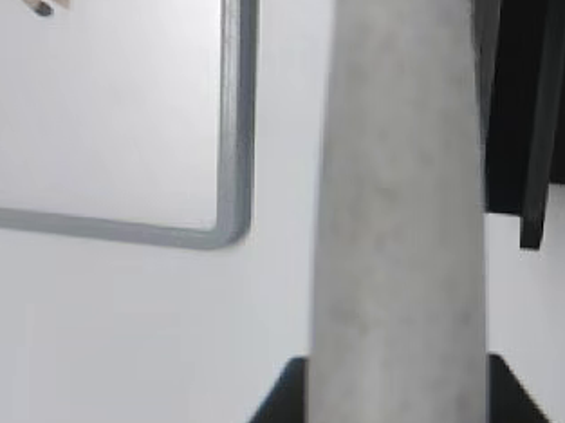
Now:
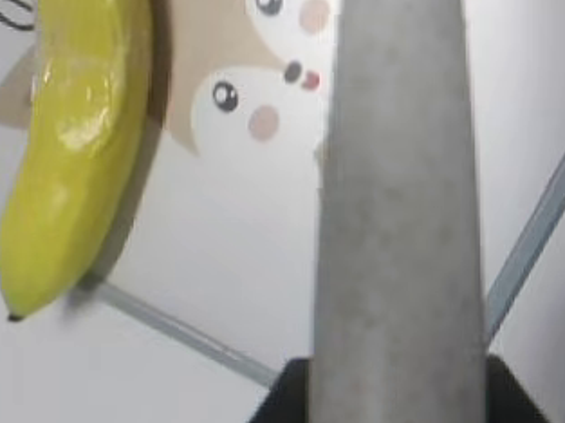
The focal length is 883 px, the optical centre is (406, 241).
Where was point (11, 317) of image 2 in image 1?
out of view
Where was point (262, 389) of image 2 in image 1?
[73, 237]
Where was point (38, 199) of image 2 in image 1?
out of view
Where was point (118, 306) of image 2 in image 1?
out of view
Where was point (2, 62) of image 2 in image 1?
out of view
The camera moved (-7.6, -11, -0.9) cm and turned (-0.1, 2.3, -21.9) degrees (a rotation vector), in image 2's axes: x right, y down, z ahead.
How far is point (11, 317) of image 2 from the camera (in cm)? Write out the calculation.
In image 1: out of view, so can't triangulate
Depth ≈ 32.6 cm
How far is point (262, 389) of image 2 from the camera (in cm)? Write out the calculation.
In image 1: (73, 237)
Lens distortion: small
Without the rotation = (73, 237) rotated by (0.1, -2.3, 21.9) degrees = (59, 103)
Parallax in y = 103 - 389 = -286 px
Pixels from centre = 103 - 241 = -138 px
Depth = (focal length * move down - pixels from centre * move ahead) / parallax = (883 * (-11) - (-138) * (-0.9)) / (-286) = (-9713 - 124.2) / (-286) = -9837.2 / (-286) = 34.4 cm
